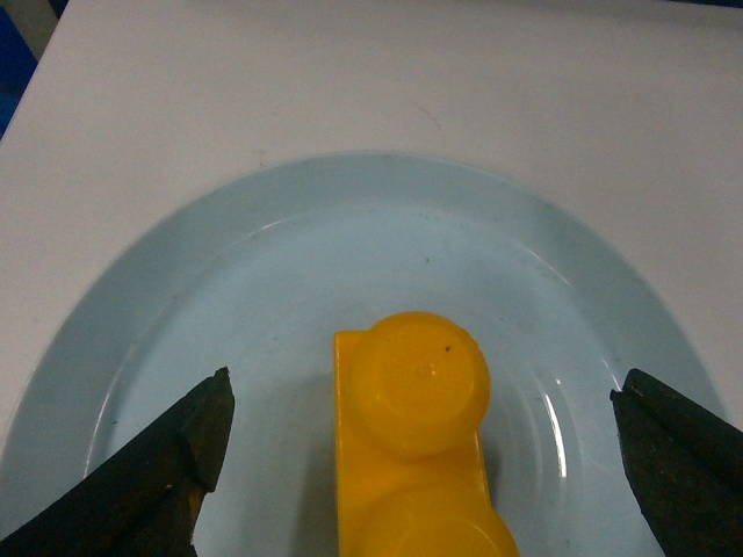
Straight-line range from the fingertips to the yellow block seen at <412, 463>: 16 millimetres.
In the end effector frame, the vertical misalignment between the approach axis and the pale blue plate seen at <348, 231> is 7 millimetres up.
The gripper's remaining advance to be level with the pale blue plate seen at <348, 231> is 72 millimetres.
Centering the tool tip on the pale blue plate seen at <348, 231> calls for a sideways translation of 19 millimetres to the left.
